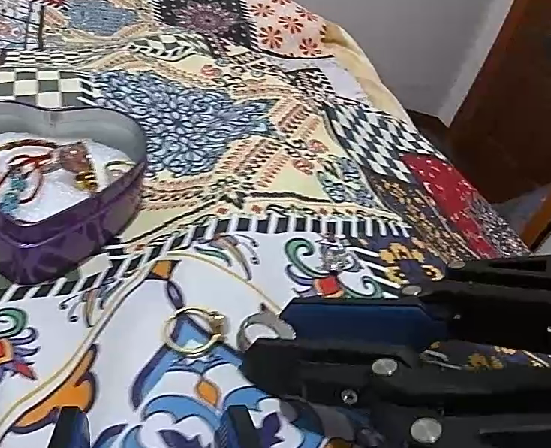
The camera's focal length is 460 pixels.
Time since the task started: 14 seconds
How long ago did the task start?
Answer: 14 seconds
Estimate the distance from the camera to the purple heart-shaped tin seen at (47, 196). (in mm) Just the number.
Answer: 184
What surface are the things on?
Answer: They are on a colourful cloth with a patchwork-style pattern.
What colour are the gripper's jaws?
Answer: Mostly black
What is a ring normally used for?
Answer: Wearing on a finger
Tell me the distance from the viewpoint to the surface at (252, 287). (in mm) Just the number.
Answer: 176
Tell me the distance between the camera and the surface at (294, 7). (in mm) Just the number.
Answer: 739
